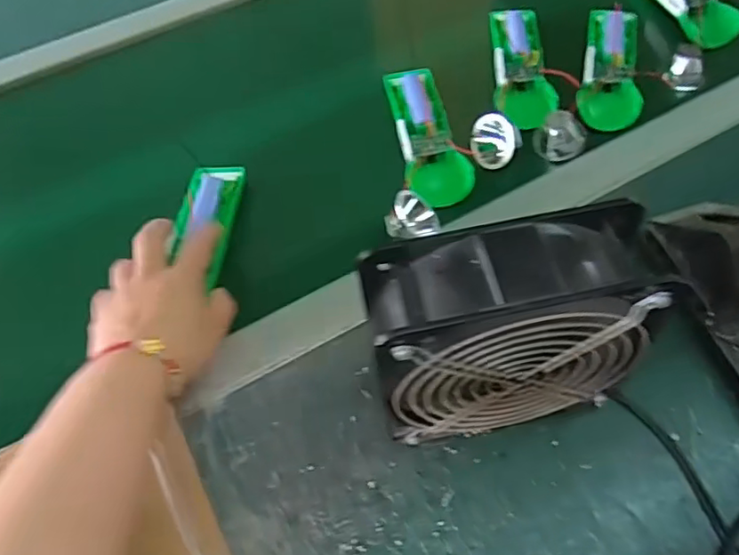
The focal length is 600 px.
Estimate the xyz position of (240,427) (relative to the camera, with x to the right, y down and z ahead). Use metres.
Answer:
(-0.084, 0.098, 0.399)

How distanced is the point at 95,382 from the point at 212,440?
0.341 ft

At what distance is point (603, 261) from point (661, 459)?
0.489 ft

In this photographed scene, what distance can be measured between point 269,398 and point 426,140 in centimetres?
23.6

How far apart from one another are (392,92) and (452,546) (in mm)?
373

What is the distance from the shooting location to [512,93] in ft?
1.72

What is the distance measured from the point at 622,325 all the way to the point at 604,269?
3.3 centimetres

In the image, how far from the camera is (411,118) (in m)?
0.50

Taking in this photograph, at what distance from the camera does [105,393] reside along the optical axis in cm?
30.8

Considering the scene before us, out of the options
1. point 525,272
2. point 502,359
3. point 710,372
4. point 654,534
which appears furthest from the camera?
point 710,372

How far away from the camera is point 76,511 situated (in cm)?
25.8

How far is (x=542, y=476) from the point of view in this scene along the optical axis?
36.4 cm

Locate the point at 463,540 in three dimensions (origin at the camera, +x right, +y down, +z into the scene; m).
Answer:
(0.055, 0.153, 0.348)

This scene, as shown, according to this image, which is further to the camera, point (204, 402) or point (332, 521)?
point (204, 402)

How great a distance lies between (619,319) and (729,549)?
0.544 ft

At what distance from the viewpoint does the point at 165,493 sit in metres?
0.37

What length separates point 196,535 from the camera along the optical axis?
358mm

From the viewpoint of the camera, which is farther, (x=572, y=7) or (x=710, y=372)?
(x=572, y=7)

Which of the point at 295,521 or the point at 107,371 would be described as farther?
the point at 295,521

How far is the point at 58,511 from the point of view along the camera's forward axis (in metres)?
0.25

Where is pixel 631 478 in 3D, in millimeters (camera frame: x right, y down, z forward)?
(161, 123, 359)

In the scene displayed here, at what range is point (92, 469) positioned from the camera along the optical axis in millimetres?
275

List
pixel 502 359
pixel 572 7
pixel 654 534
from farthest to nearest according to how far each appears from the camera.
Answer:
pixel 572 7 > pixel 654 534 > pixel 502 359
